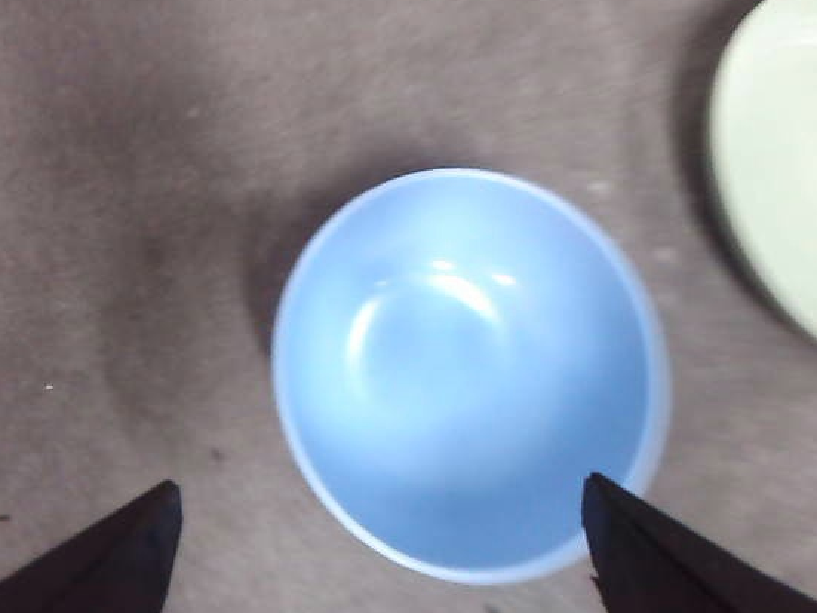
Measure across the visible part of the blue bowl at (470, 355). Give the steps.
Physical size ≈ 13.8 cm
Edge pixels: (335, 517), (601, 231)
Size in pixels = sqrt((601 - 335)^2 + (517 - 231)^2) = 391 px
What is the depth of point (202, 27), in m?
0.278
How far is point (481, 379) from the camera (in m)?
0.272
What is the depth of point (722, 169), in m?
0.303
